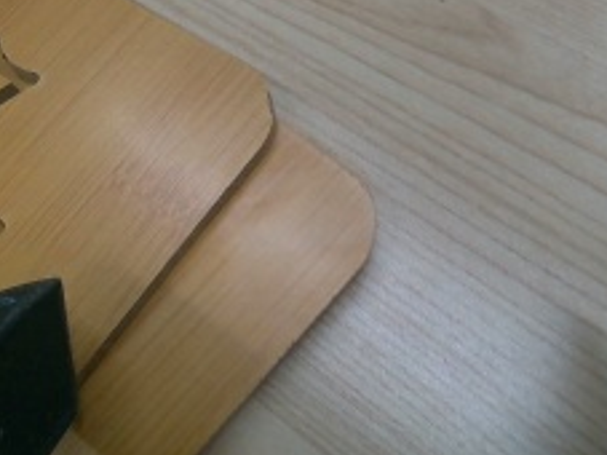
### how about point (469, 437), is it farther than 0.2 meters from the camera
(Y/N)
N

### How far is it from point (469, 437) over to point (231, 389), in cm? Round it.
~4 centimeters

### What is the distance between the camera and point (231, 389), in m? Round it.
~0.10 meters

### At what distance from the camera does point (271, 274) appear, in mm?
~103 millimeters

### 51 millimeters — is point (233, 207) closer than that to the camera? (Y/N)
N

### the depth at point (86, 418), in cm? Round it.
~9 centimeters

